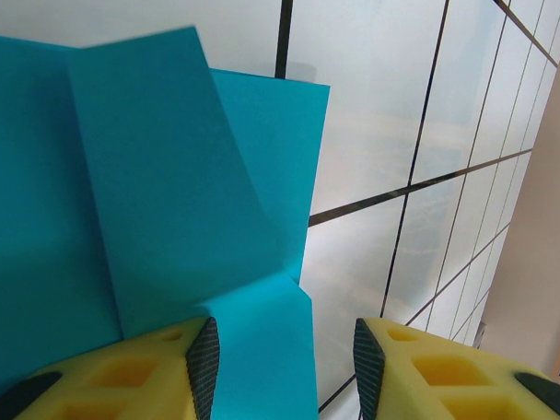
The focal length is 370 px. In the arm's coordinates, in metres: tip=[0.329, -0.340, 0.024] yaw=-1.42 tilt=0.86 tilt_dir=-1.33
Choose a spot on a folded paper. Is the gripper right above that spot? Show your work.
Folded paper: pixel (153, 180)
Spot straight below the gripper: (248, 310)
Offset right in the image ≈ -0.023 m
Offset up in the image ≈ 0.044 m
Image right, in the arm's axes = (cos(yaw), sin(yaw)) = (cos(-1.42), sin(-1.42)) = (0.150, -0.989)
Image up, in the arm's axes = (-sin(yaw), cos(yaw)) = (0.989, 0.150)
Move = offset right * image right + offset up * image up = -0.023 * (0.150, -0.989) + 0.044 * (0.989, 0.150) = (0.040, 0.029) m
New position = tip + move = (0.329, -0.340) + (0.040, 0.029) = (0.369, -0.311) m
Length of the move = sqrt(0.040^2 + 0.029^2) = 0.049 m
Lined up (within 0.02 m)? 0.049 >= 0.02, so no
